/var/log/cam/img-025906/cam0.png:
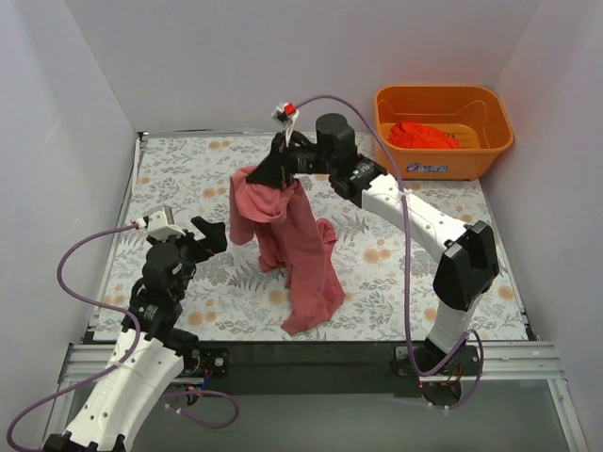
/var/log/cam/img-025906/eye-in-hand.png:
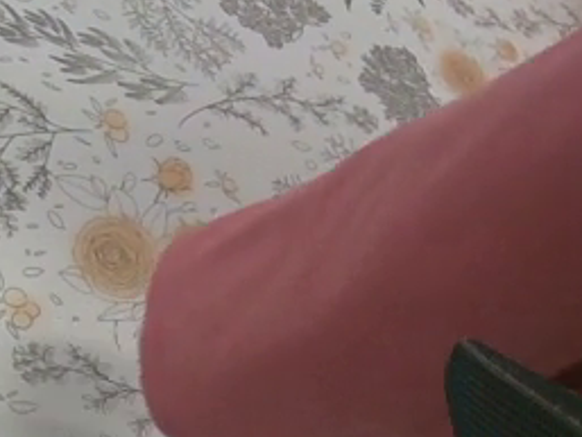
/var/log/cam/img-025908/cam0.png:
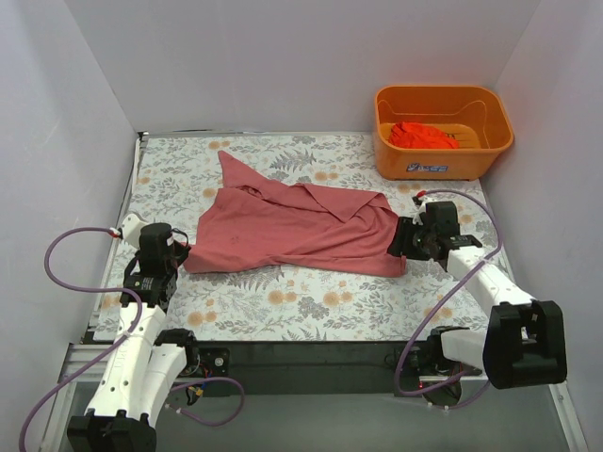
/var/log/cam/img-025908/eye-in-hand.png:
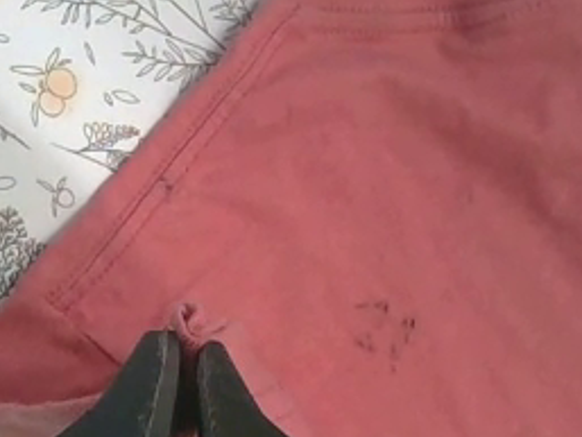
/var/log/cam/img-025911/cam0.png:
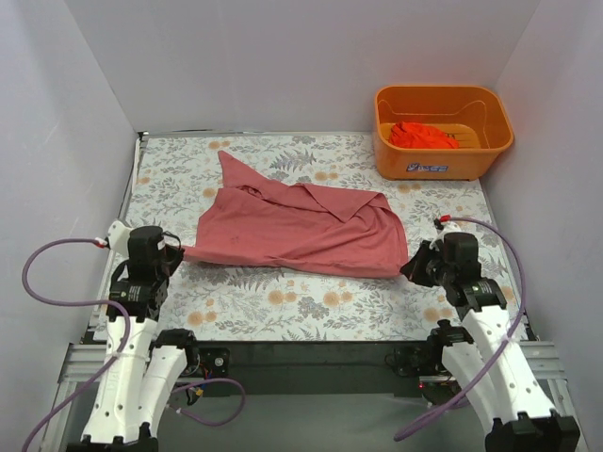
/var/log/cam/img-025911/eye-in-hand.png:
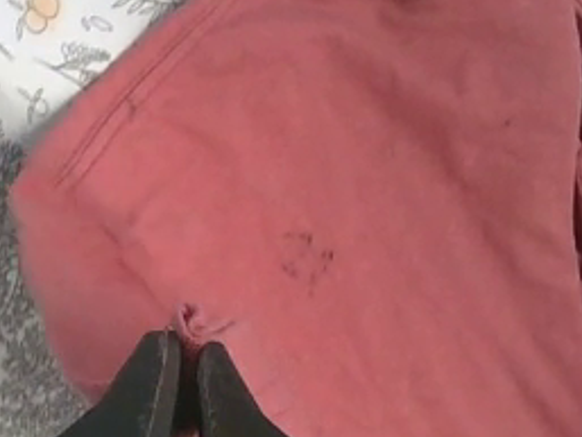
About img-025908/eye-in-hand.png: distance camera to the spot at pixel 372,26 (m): 0.330
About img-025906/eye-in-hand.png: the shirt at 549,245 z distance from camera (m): 0.190
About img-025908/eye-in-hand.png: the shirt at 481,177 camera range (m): 0.357
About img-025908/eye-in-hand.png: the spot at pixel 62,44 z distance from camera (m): 0.278
